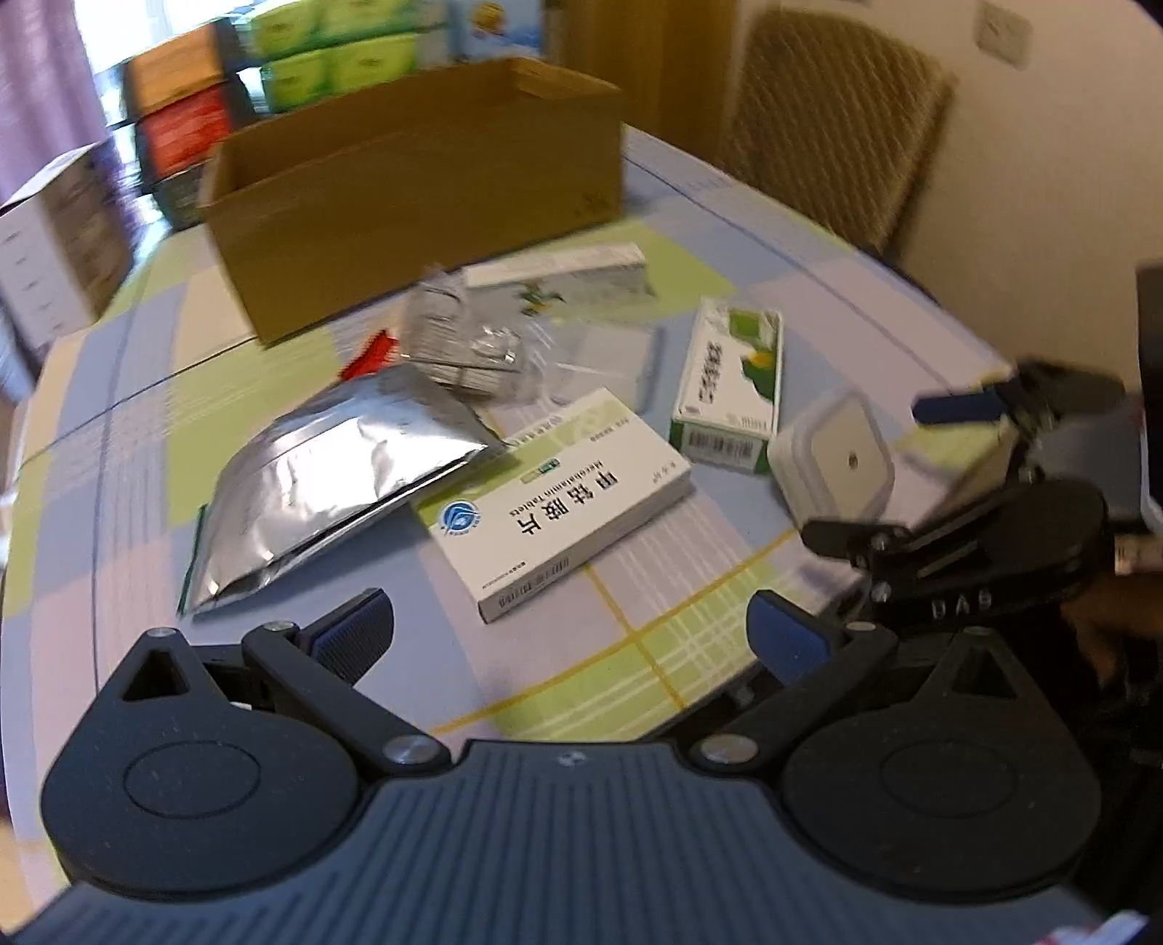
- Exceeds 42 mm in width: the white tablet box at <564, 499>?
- Yes
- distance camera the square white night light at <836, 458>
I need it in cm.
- 23.5 cm
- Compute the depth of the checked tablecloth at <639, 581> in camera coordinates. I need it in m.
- 0.248 m
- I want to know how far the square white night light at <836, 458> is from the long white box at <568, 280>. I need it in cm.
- 21.5 cm
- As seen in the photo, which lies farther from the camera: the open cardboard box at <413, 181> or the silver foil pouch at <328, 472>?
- The open cardboard box
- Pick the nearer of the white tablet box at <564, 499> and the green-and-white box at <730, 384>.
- The white tablet box
